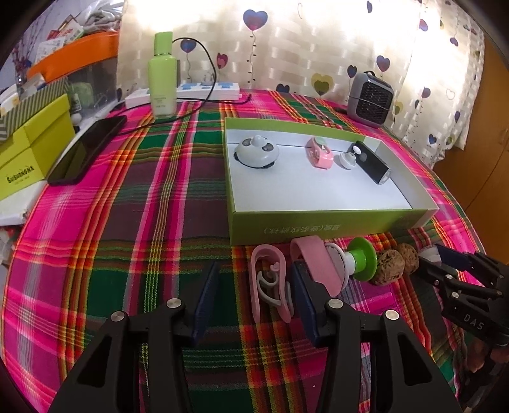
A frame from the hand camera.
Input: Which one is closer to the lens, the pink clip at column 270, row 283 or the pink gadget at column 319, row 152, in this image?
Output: the pink clip
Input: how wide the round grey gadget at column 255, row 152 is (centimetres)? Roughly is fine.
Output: 4 cm
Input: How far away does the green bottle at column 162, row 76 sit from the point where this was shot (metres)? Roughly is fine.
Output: 0.22 m
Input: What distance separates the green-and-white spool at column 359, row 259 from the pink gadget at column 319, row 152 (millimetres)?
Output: 134 mm
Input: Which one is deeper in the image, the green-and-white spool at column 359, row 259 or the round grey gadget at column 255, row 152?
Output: the round grey gadget
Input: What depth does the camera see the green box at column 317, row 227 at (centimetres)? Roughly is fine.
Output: 13 cm
